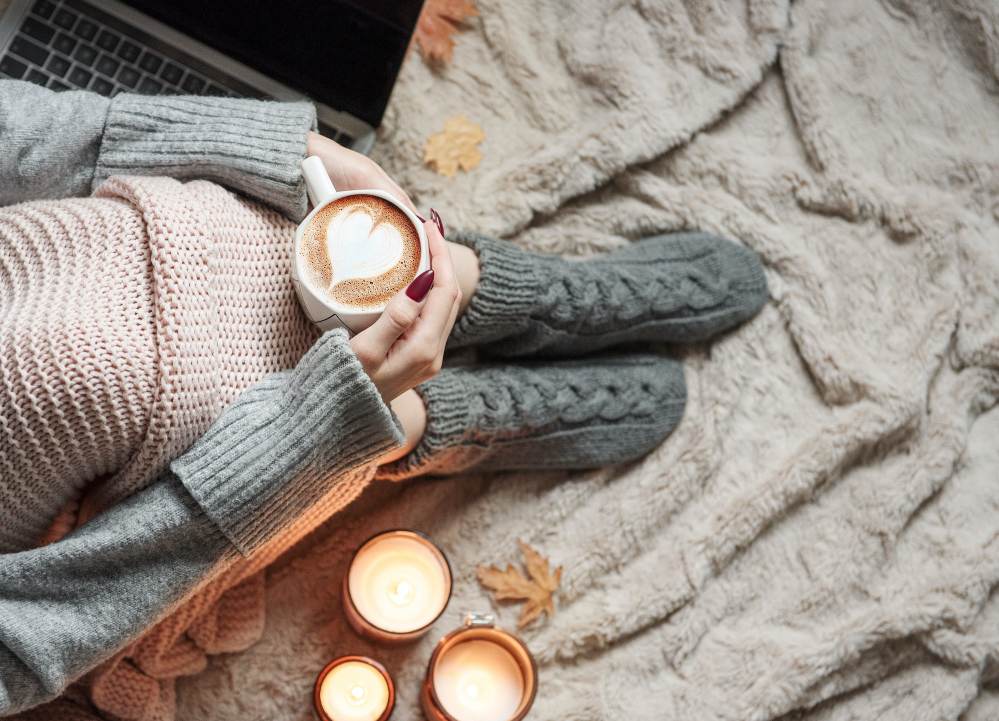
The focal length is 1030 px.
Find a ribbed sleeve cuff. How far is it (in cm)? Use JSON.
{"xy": [288, 444], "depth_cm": 60.4}
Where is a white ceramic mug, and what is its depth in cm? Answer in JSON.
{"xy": [301, 285], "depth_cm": 60.7}
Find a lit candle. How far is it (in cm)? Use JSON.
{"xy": [396, 586], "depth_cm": 74.9}
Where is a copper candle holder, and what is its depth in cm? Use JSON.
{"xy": [398, 590], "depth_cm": 74.8}
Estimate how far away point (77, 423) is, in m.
0.56
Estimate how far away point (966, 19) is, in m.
0.86
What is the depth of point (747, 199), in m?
0.86
